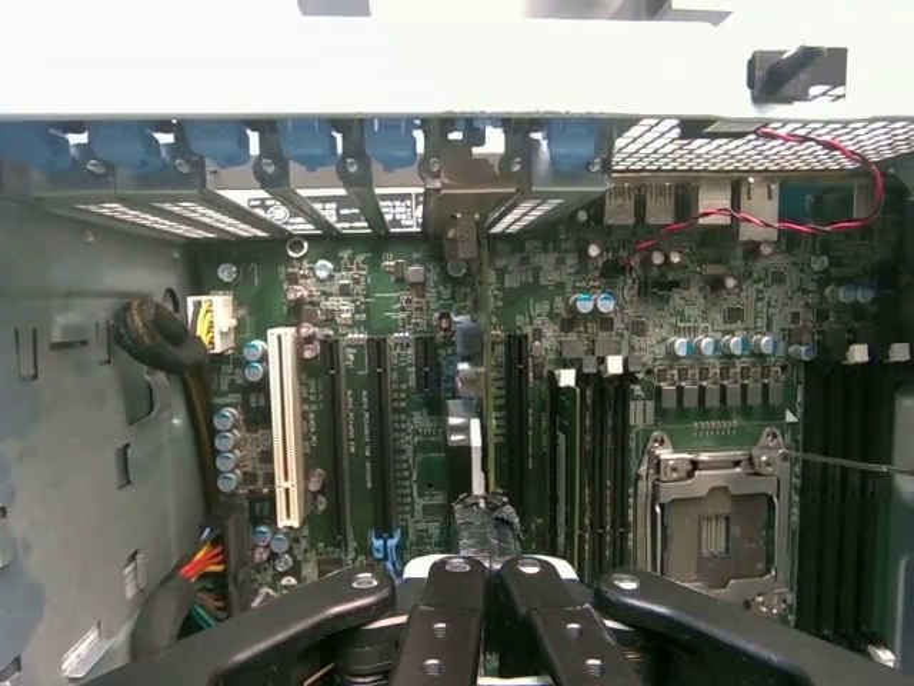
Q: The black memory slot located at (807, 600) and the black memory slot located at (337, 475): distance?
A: 0.237 meters.
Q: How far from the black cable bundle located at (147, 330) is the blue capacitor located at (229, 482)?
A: 0.088 meters.
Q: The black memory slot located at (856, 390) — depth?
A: 0.263 meters.
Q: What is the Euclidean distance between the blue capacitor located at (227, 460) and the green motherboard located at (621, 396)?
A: 0.177 meters.
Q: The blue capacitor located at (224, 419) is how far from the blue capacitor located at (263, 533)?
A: 0.054 meters.
